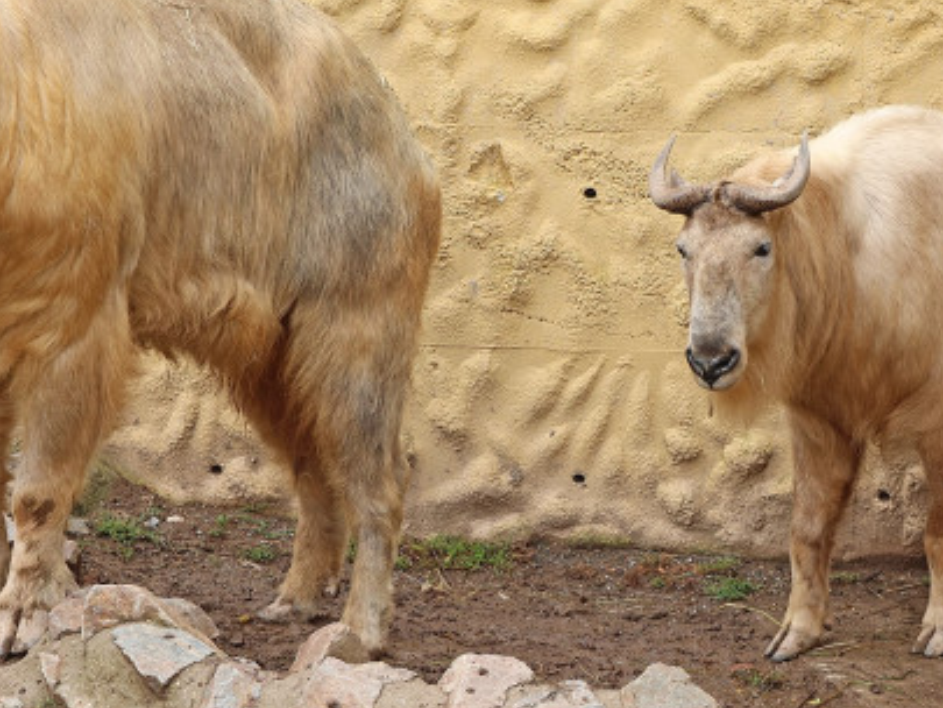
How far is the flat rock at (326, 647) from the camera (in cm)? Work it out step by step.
Endpoints: (290, 670), (372, 657)
Real size ≈ 19.9 cm
Size in pixels = √((372 - 290)² + (670 - 657)²) = 83 px
Focal length ≈ 2230 px
Distance = focal length · real size / size in pixels = 2230 · 19.9 / 83 = 534.7 cm
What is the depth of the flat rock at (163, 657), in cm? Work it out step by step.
Endpoints: (117, 626), (165, 688)
Real size ≈ 18.4 cm
Size in pixels = √((165 - 117)² + (688 - 626)²) = 78 px
Distance = focal length · real size / size in pixels = 2230 · 18.4 / 78 = 526.1 cm
